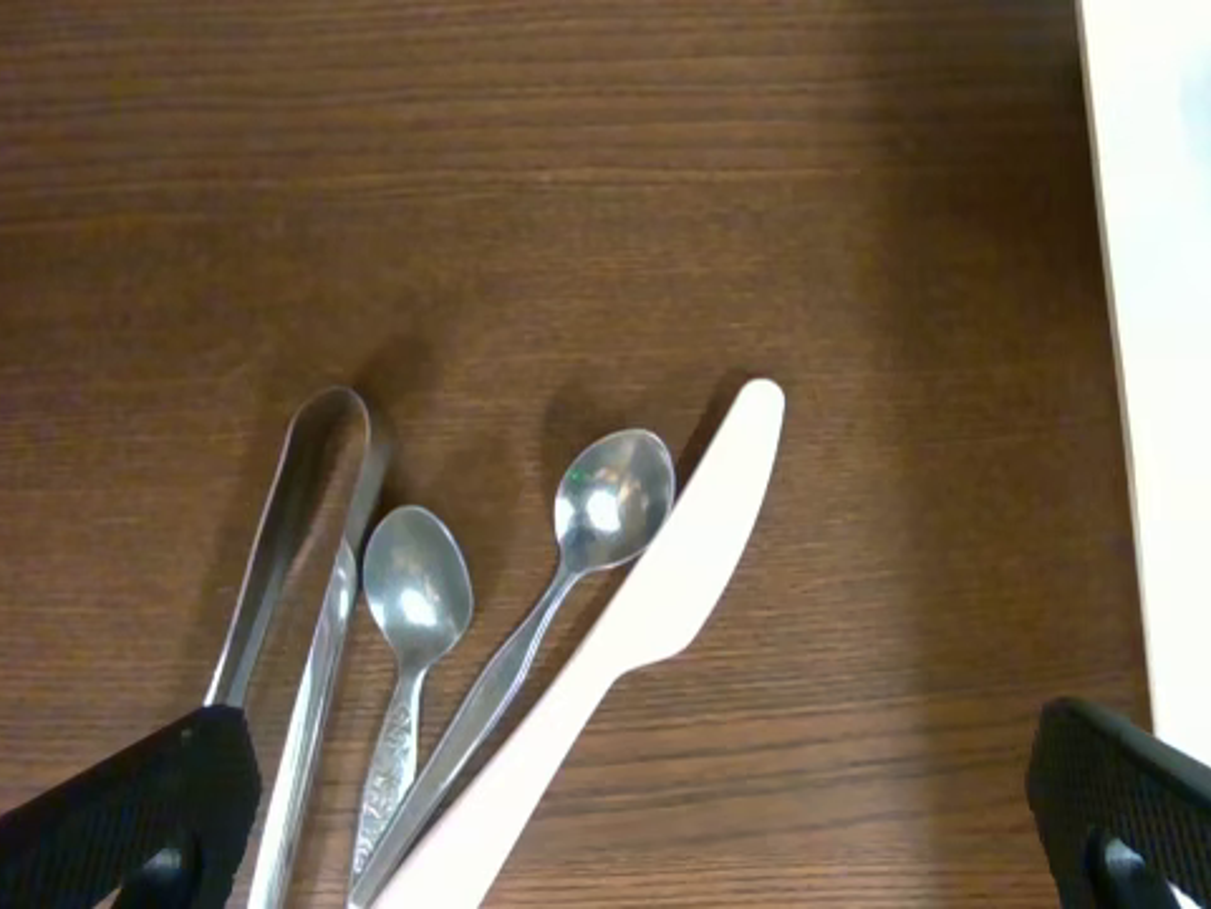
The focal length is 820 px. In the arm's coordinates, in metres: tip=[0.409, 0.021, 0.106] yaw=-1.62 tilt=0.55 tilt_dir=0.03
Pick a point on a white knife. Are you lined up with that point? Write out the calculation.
White knife: pixel (654, 617)
Spot straight below the gripper: (663, 632)
Offset right in the picture ≈ -0.002 m
Offset up in the picture ≈ 0.004 m
Picture right, in the arm's axes = (cos(yaw), sin(yaw)) = (cos(-1.62), sin(-1.62)) = (-0.049, -0.999)
Picture up, in the arm's axes = (-sin(yaw), cos(yaw)) = (0.999, -0.049)
Move = offset right × picture right + offset up × picture up = -0.002 × (-0.049, -0.999) + 0.004 × (0.999, -0.049) = (0.004, 0.002) m
Target = tip + move = (0.409, 0.021) + (0.004, 0.002) = (0.413, 0.023) m
Distance to move = √(0.004² + 0.002²) = 0.004 m
Lined up (within 0.02 m)? 0.004 < 0.02, so yes
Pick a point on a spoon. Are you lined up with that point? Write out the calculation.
Spoon: pixel (412, 571)
Spot straight below the gripper: (663, 632)
Offset right in the picture ≈ -0.059 m
Offset up in the picture ≈ 0.016 m
Picture right, in the arm's axes = (cos(yaw), sin(yaw)) = (cos(-1.62), sin(-1.62)) = (-0.049, -0.999)
Picture up, in the arm's axes = (-sin(yaw), cos(yaw)) = (0.999, -0.049)
Move = offset right × picture right + offset up × picture up = -0.059 × (-0.049, -0.999) + 0.016 × (0.999, -0.049) = (0.019, 0.058) m
Target = tip + move = (0.409, 0.021) + (0.019, 0.058) = (0.428, 0.079) m
Distance to move = √(0.019² + 0.058²) = 0.061 m
Lined up (within 0.02 m)? 0.061 ≥ 0.02, so no
